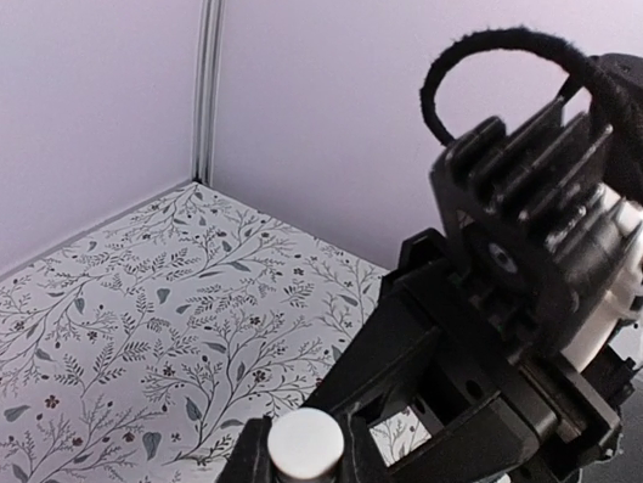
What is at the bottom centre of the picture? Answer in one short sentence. It is a smooth, round white object that looks like a cap, held between black gripper fingers.
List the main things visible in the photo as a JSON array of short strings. ["black robotic gripper", "round white object", "black cable", "floral-patterned surface", "plain pale walls"]
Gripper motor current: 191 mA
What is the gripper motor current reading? 191 mA
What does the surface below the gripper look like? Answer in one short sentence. It is a pale surface with a printed pattern of leaves, branches and small flowers.
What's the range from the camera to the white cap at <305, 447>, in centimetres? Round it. It's about 8 centimetres away.
